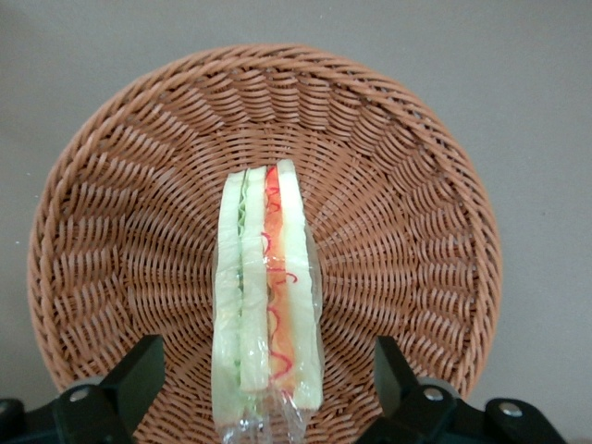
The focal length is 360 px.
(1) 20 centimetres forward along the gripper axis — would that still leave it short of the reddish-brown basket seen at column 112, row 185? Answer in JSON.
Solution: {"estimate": false}
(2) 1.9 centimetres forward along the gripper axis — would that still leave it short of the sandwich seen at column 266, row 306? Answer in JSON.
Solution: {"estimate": false}
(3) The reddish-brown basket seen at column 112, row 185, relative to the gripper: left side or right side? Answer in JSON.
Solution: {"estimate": "left"}
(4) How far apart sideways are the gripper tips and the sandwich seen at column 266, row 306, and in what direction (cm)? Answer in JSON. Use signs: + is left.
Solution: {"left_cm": 0.3}
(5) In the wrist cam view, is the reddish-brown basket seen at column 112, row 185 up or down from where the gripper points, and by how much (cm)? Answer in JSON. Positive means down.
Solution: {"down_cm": -6.6}
